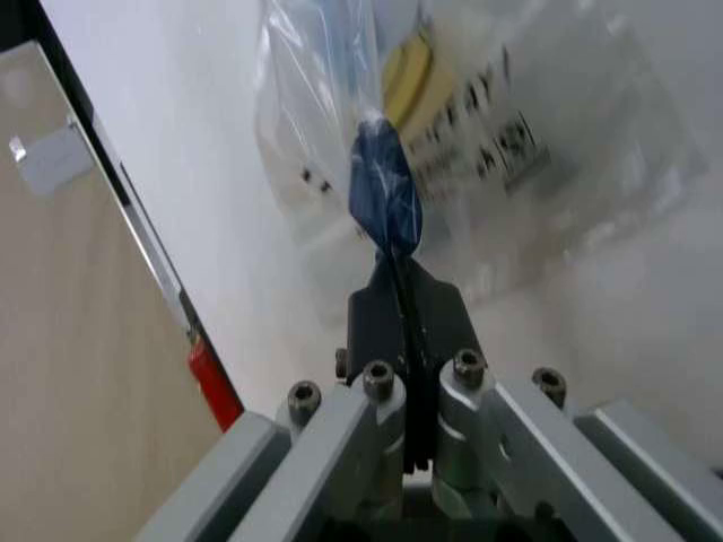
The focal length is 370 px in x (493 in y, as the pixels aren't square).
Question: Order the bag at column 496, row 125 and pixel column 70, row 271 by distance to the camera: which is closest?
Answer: bag at column 496, row 125

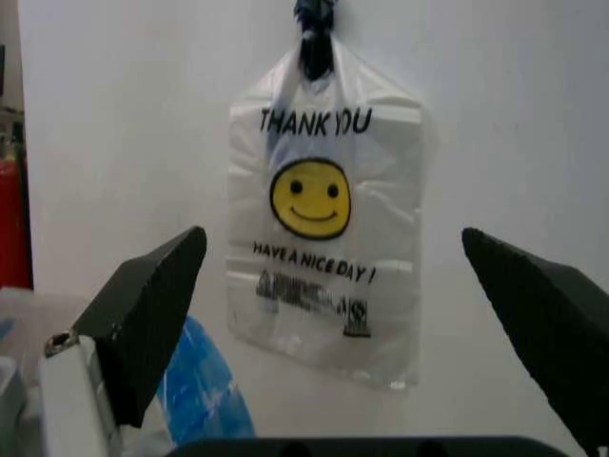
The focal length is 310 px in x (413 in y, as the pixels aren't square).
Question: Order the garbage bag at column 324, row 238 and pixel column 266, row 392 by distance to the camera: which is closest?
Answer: garbage bag at column 324, row 238

